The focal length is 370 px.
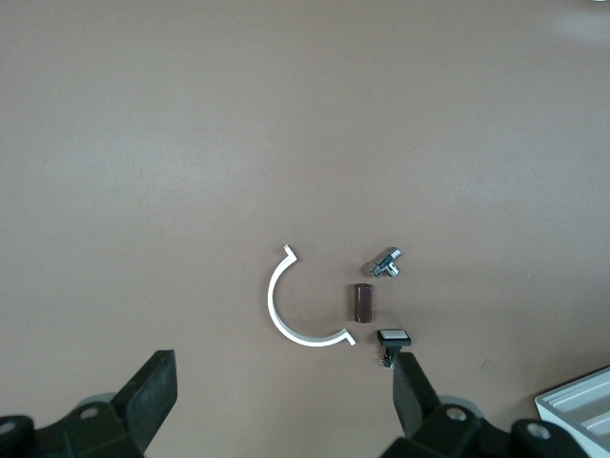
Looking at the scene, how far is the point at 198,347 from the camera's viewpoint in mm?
618

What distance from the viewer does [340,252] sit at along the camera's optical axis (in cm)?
62.3

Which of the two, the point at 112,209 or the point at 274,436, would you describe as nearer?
the point at 112,209

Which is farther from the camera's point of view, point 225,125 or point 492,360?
point 492,360

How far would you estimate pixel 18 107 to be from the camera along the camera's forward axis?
574 millimetres

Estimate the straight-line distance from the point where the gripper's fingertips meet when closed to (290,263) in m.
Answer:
0.439

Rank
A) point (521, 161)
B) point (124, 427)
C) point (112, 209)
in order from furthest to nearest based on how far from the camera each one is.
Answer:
1. point (521, 161)
2. point (112, 209)
3. point (124, 427)

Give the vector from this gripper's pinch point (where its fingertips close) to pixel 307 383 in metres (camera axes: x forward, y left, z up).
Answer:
(0.471, -0.009, -0.196)

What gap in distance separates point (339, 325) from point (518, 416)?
14.78 inches

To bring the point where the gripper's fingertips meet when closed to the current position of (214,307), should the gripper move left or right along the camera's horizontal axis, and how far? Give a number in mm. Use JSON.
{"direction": "left", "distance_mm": 145}

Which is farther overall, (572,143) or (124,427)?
(572,143)

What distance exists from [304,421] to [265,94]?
0.556 metres

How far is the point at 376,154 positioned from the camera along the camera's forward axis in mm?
616

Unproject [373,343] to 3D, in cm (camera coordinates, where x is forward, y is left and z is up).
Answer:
(63.8, -11.3, -19.2)

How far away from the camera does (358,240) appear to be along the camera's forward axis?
2.046 feet

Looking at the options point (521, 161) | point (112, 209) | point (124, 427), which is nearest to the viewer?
point (124, 427)

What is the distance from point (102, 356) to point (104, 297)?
0.100 metres

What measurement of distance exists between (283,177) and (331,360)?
1.051 feet

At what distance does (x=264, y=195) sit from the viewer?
23.94 inches

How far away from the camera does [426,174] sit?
62.4 cm

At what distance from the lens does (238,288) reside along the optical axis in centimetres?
61.6

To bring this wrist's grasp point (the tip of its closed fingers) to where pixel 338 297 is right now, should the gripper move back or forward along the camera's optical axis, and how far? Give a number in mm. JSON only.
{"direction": "forward", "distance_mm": 464}

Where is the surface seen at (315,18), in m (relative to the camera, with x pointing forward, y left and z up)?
(0.595, -0.013, 0.347)

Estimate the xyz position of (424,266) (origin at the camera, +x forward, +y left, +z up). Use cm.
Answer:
(63.4, -20.0, -5.8)

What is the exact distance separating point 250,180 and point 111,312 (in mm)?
315

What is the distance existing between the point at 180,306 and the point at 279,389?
0.220 metres

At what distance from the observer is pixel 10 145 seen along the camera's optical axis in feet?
1.891
